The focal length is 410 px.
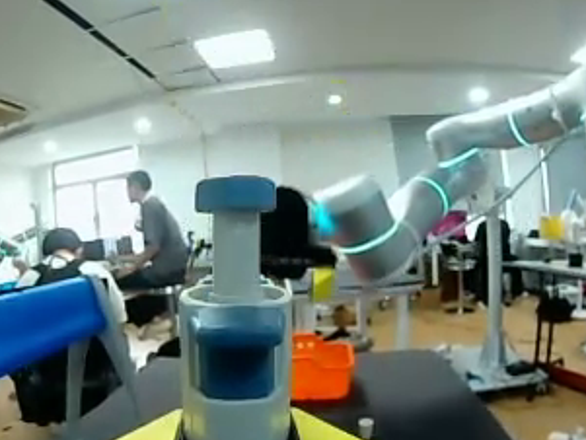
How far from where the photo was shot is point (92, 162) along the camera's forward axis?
5.699 metres

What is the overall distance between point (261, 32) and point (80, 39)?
54.52 inches

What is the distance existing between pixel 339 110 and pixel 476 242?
2.366m

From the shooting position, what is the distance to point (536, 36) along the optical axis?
3.111 m

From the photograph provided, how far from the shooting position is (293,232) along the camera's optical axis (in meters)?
0.494

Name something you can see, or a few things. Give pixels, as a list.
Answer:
- pipette (234,437)

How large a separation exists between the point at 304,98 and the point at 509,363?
351.4 centimetres

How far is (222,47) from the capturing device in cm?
317.8

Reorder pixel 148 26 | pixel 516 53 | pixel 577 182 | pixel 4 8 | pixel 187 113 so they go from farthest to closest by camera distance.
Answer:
pixel 577 182, pixel 187 113, pixel 516 53, pixel 148 26, pixel 4 8

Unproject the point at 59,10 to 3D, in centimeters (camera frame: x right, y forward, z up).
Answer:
(-142.9, 210.6, 140.5)

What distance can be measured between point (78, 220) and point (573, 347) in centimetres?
641.4

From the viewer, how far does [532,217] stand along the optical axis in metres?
5.518

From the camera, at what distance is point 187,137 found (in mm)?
5687

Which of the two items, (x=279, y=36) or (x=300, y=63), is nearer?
(x=279, y=36)

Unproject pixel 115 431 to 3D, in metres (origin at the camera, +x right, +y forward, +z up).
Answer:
(-0.284, 0.570, -0.347)

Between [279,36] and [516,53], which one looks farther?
[516,53]

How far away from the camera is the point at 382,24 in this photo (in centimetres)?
311.5

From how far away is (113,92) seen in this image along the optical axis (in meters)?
3.822
